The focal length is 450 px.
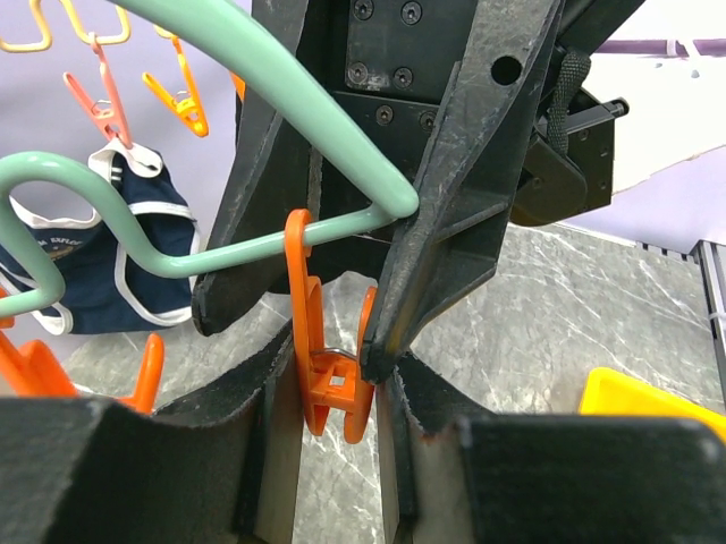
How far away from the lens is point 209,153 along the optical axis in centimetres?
62.6

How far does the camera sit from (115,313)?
43.3 cm

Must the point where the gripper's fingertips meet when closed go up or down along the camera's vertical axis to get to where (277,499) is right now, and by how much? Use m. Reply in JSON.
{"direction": "down", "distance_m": 0.028}

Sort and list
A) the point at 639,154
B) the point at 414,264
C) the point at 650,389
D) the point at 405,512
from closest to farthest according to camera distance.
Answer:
the point at 405,512
the point at 414,264
the point at 639,154
the point at 650,389

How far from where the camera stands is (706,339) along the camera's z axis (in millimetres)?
573

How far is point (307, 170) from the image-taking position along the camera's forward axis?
0.451 ft

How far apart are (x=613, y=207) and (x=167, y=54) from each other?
712 mm

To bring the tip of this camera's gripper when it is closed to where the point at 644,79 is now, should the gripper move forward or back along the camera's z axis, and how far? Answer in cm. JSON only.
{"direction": "forward", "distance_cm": 7.7}

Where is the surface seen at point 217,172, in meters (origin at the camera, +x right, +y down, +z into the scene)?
(-0.212, -0.151, 0.653)

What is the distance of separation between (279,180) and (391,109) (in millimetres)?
47

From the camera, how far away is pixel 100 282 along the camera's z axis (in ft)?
1.321

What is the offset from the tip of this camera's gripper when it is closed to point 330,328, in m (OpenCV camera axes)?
(-0.032, 0.049, 0.408)

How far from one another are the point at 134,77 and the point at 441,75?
467mm

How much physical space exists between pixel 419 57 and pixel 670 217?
77.1 cm

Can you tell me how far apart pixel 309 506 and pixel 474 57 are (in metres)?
0.406

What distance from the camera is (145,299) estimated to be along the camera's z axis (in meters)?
0.436

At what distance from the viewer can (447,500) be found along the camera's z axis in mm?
44

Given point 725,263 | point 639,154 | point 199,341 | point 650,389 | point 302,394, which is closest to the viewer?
point 302,394

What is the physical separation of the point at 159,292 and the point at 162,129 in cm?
22.3

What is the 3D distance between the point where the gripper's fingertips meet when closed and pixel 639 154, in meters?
0.197

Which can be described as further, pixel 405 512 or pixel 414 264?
pixel 414 264

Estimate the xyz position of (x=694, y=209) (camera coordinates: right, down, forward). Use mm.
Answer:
(533, -106, 702)

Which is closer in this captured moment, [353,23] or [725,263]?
[353,23]

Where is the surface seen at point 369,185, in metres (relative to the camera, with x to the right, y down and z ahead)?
(0.002, -0.018, 0.090)

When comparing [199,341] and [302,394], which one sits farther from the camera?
[199,341]

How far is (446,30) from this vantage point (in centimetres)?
12.7

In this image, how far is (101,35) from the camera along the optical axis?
1.383 feet
